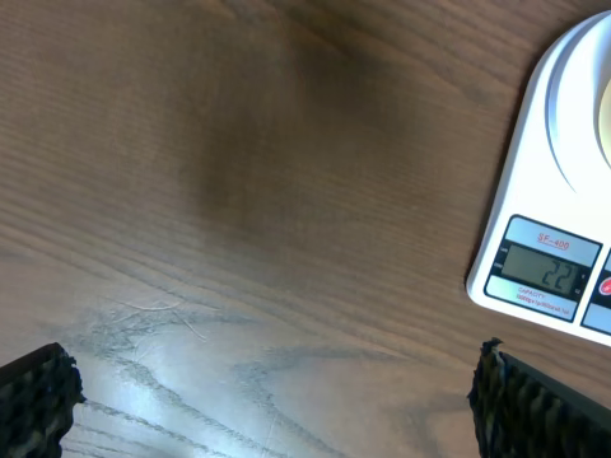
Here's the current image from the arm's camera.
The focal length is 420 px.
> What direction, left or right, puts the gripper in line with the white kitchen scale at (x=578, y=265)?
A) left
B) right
B
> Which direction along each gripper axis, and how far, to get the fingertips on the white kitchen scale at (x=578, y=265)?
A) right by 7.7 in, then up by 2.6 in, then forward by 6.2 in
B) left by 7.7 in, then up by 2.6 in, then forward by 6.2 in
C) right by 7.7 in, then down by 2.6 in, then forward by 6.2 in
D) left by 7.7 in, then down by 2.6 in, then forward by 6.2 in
C
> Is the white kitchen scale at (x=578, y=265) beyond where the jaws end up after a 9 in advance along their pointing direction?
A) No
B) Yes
A
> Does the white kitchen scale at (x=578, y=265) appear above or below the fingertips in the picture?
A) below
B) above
B
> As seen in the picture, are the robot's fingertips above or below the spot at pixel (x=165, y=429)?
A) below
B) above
B
